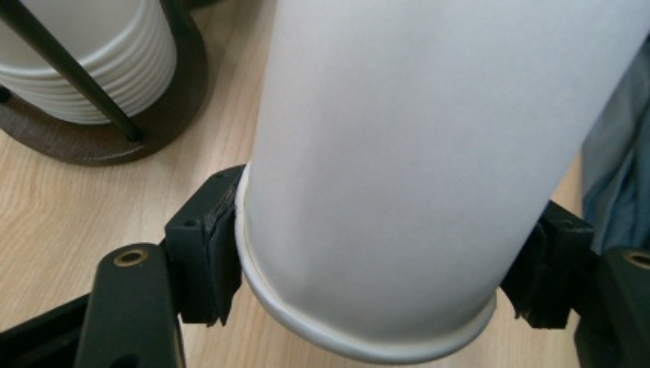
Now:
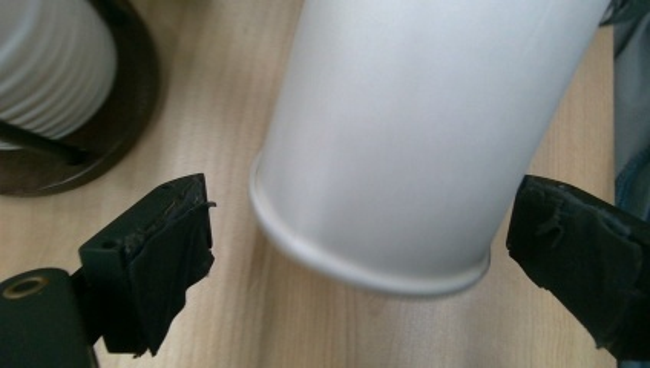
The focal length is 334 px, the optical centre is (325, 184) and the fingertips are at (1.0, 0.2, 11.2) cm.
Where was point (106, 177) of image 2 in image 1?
[155, 155]
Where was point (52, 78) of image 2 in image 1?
[137, 67]
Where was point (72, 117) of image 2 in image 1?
[141, 100]
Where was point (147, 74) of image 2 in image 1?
[200, 74]
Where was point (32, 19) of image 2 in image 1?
[136, 20]
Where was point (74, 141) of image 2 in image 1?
[137, 121]
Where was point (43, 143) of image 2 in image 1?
[122, 117]
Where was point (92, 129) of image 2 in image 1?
[152, 113]
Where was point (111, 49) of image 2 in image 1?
[174, 53]
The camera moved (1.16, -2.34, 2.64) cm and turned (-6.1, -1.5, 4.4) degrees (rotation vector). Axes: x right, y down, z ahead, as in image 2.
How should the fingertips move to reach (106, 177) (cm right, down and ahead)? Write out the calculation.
Match in image 1: (155, 155)
Lens distortion: small
Without the rotation = (155, 155) rotated by (6.1, 1.5, -4.4) degrees = (161, 132)
Shift in x = 161 - 106 = 55 px
Pixels from centre = 161 - 325 = -164 px
Depth = (focal length * move right - pixels from centre * move ahead) / shift = (334 * 1.16 - (-164) * 2.64) / 55 = (387.44 - (-432.96)) / 55 = 820.4 / 55 = 14.9 cm
Right of the camera = (x - centre x) * depth / focal length = (106 - 325) * 14.9 / 334 = -9.8 cm
Down from the camera = (y - centre y) * depth / focal length = (177 - 184) * 14.9 / 334 = -0.3 cm
From the fingertips = (right, down, depth) - fingertips = (-9.8, -0.3, 14.9) - (1.0, 0.2, 11.2) = (-10.8, -0.5, 3.7) cm
If I closed now, would that point be between the fingertips? no
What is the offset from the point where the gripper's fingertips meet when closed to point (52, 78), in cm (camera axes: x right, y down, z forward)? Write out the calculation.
Match in image 1: (137, 67)
Lens distortion: small
Without the rotation = (137, 67) rotated by (6.1, 1.5, -4.4) degrees = (131, 43)
Shift in x = 131 - 52 = 79 px
Pixels from centre = 131 - 325 = -194 px
Depth = (focal length * move right - pixels from centre * move ahead) / shift = (334 * 1.16 - (-194) * 2.64) / 79 = (387.44 - (-512.16)) / 79 = 899.6 / 79 = 11.4 cm
Right of the camera = (x - centre x) * depth / focal length = (52 - 325) * 11.4 / 334 = -9.3 cm
Down from the camera = (y - centre y) * depth / focal length = (78 - 184) * 11.4 / 334 = -3.6 cm
From the fingertips = (right, down, depth) - fingertips = (-9.3, -3.6, 11.4) - (1.0, 0.2, 11.2) = (-10.3, -3.8, 0.2) cm
If I closed now, would that point be between the fingertips? no
